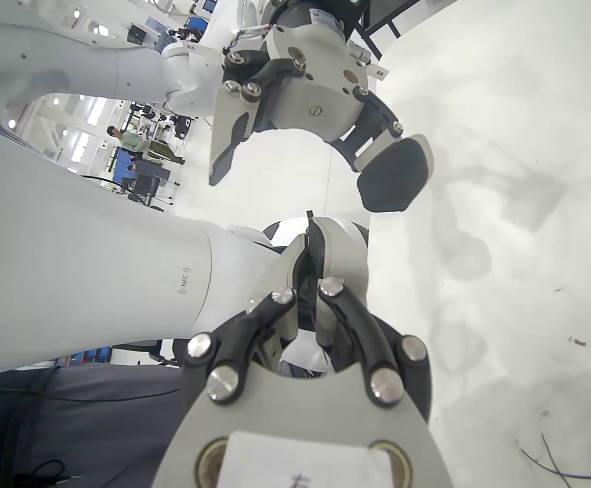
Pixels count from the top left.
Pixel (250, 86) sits 0.11 m from the camera.
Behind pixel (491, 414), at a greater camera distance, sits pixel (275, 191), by 1.50 m.
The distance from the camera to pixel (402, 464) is 0.04 m.
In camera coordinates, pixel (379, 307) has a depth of 0.28 m.
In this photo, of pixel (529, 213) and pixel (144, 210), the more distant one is pixel (144, 210).
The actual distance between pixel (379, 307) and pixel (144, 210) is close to 0.36 m.
